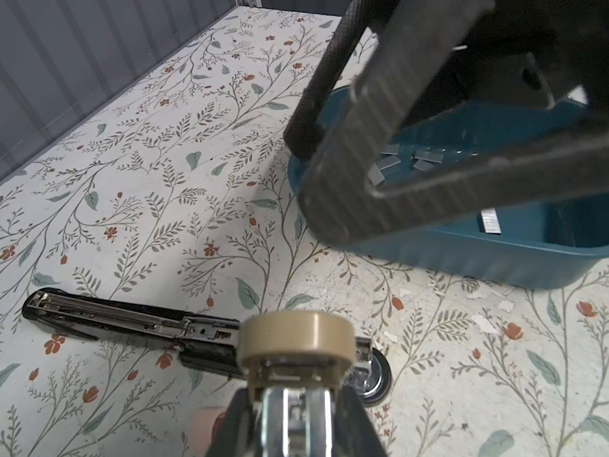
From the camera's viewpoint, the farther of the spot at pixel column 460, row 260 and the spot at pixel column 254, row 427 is the spot at pixel column 460, row 260.
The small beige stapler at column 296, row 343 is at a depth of 73 mm.
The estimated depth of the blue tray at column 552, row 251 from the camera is 225 mm.
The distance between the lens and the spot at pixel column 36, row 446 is 246 mm.
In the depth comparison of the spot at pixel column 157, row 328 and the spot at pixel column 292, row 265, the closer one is the spot at pixel column 157, row 328.
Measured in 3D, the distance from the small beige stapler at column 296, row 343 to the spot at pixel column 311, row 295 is 223 mm.
